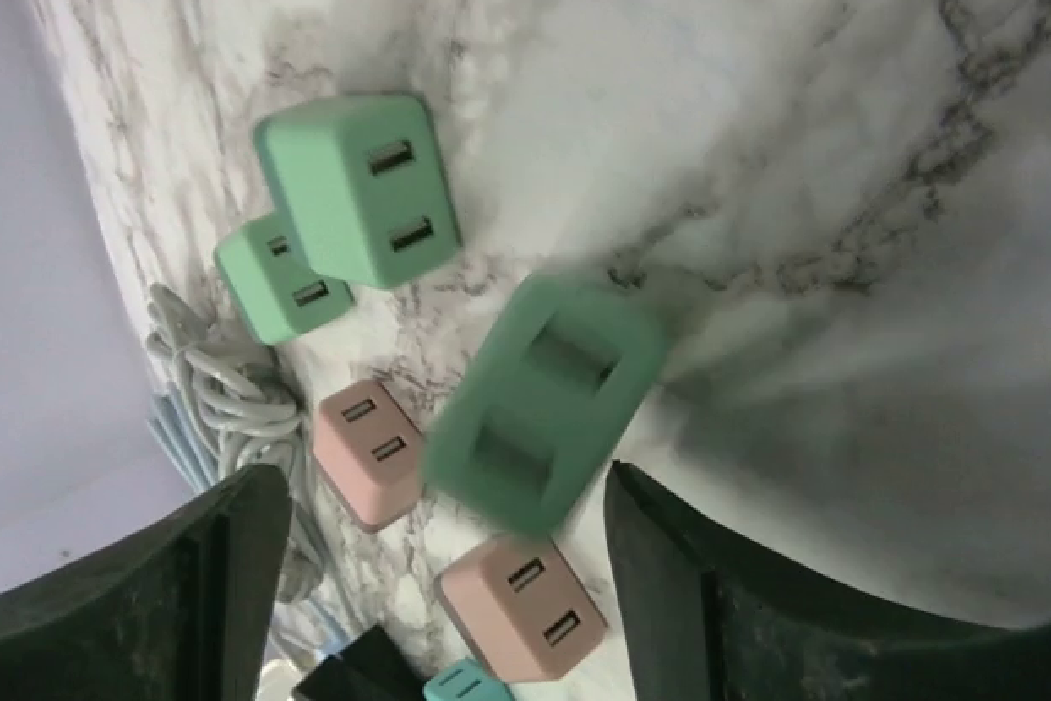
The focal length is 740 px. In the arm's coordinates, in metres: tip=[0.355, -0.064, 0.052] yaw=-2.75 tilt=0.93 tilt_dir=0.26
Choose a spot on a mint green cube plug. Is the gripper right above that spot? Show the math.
Mint green cube plug: at (543, 407)
Where the gripper would land: (587, 392)
Gap right in the picture ≈ 0.014 m, after correcting for the viewing angle (in raw pixels, the point is left of the landing spot)
Gap up in the picture ≈ 0.023 m, after correcting for the viewing angle (in raw pixels, the point is below the landing spot)
Picture right, in the arm's axes = (cos(yaw), sin(yaw)) = (cos(-2.75), sin(-2.75)) = (-0.924, -0.382)
Picture up, in the arm's axes = (-sin(yaw), cos(yaw)) = (0.382, -0.924)
Move = gap right · picture right + gap up · picture up = 0.014 · (-0.924, -0.382) + 0.023 · (0.382, -0.924) = (-0.004, -0.027) m
New position = tip + move = (0.355, -0.064) + (-0.004, -0.027) = (0.351, -0.091) m
Distance to move = √((-0.004)² + (-0.027)²) = 0.027 m
Lined up (within 0.02 m)? 0.027 ≥ 0.02, so no
